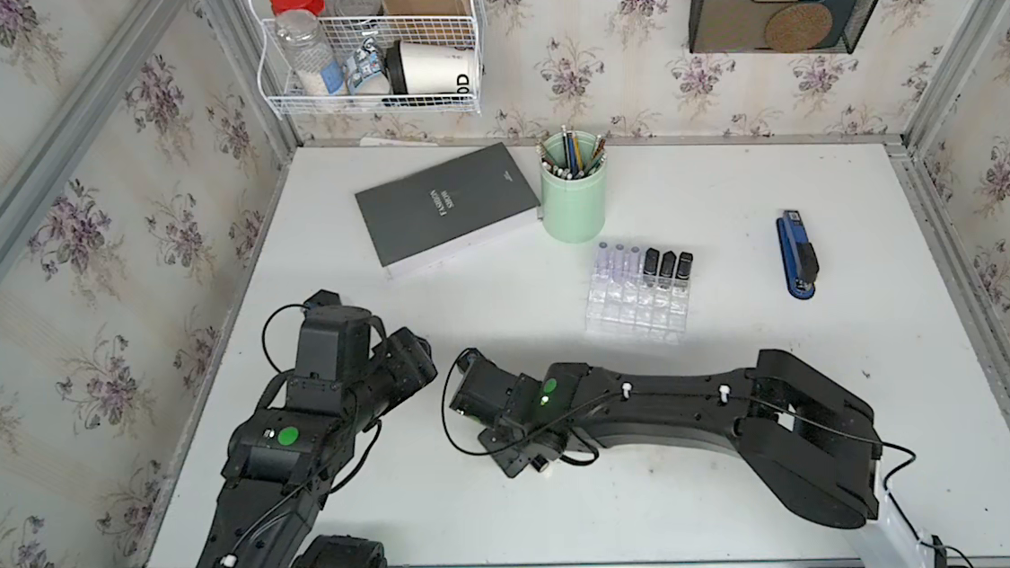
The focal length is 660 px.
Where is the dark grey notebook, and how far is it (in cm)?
(405, 216), 107.3 cm
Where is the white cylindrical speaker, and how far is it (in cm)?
(412, 69), 95.2 cm
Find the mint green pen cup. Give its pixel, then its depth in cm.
(573, 173), 95.2 cm
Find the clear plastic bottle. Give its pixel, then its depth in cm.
(303, 39), 85.8 cm
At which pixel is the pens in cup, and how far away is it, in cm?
(569, 164), 104.4 cm
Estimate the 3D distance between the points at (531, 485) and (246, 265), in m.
0.62
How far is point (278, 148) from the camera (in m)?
1.23
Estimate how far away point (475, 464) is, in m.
0.87
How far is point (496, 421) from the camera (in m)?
0.67
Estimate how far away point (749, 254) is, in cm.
108.0
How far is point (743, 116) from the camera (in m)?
1.24
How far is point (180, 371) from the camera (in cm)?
93.5
